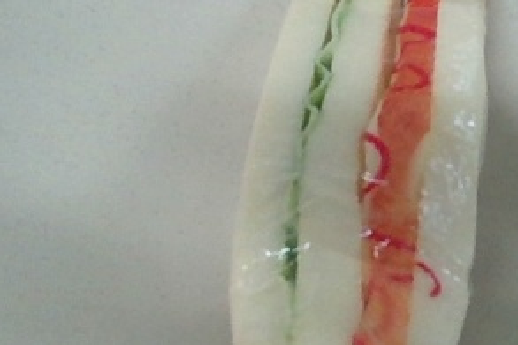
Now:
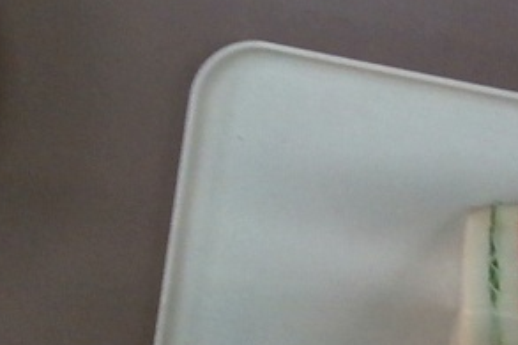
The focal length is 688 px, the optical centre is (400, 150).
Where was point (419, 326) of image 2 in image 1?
[231, 192]
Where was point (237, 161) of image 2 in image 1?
out of view
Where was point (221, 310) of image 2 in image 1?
out of view
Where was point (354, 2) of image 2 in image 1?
out of view
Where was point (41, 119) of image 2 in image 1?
out of view
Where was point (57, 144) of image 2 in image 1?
out of view
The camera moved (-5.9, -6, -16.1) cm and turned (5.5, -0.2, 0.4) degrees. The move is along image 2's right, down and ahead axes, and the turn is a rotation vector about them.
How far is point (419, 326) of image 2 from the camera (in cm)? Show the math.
In image 1: (231, 192)
Lens distortion: small
Without the rotation = (231, 192) rotated by (-5.5, 0.2, -0.4) degrees = (232, 260)
Parallax in x = 232 - 419 = -187 px
Pixels from centre = 232 - 400 = -168 px
Depth = (focal length * move right - pixels from centre * move ahead) / parallax = (688 * (-5.9) - (-168) * (-16.1)) / (-187) = (-4059.2 - 2704.8) / (-187) = -6764 / (-187) = 36.2 cm
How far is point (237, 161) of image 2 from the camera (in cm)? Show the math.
In image 1: out of view, so can't triangulate
Estimated depth: about 35.5 cm
